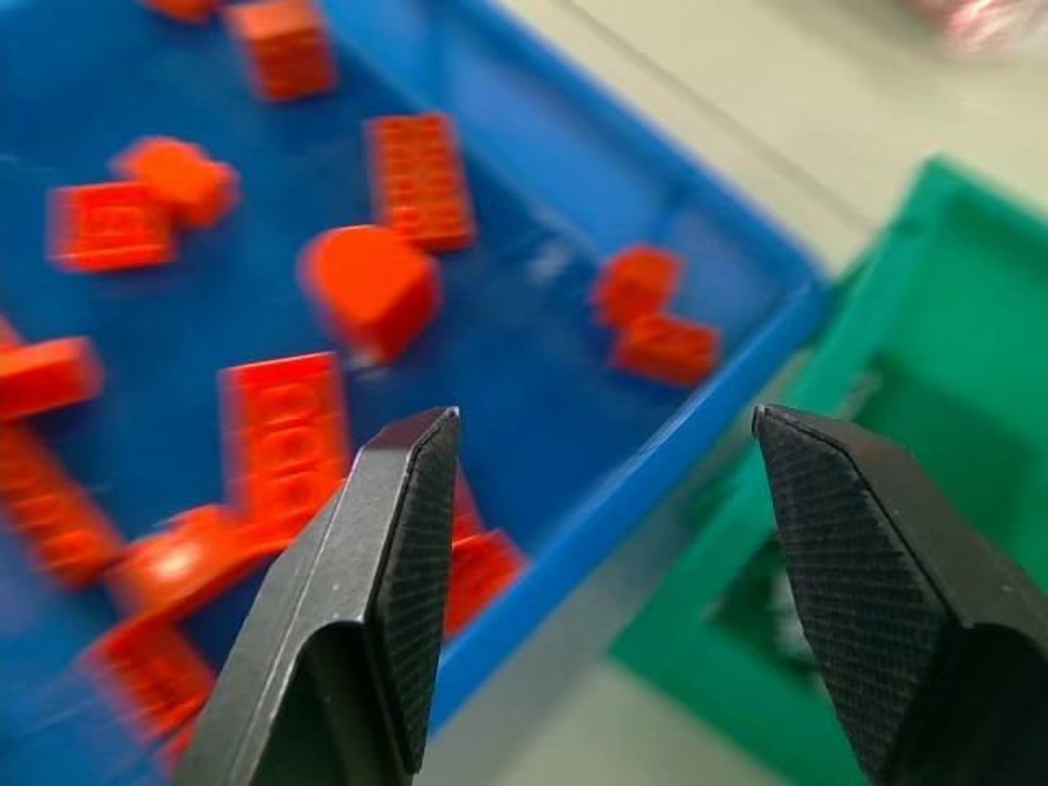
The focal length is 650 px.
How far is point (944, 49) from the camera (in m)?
0.347
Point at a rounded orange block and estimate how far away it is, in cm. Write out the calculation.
Pixel: (372, 282)
Opposite edges: (322, 234), (420, 331)
Size in pixels = √((420 - 322)² + (331 - 234)²) = 138 px
Physical size ≈ 4.6 cm
Distance = focal length · physical size / size in pixels = 650 · 4.6 / 138 = 21.7 cm
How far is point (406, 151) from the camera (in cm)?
25.5
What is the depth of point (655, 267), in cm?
21.9
